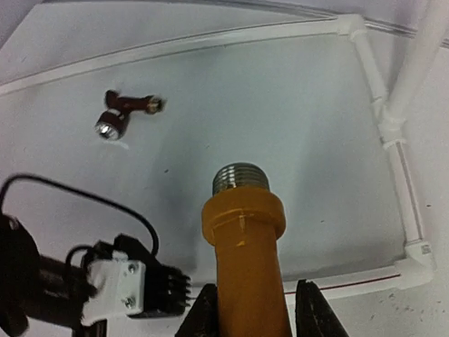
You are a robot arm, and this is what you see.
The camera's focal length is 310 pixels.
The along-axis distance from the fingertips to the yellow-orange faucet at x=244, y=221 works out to 10 mm.
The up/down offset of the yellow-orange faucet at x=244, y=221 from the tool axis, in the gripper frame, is 25 mm up.
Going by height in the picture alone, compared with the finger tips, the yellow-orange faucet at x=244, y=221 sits higher.
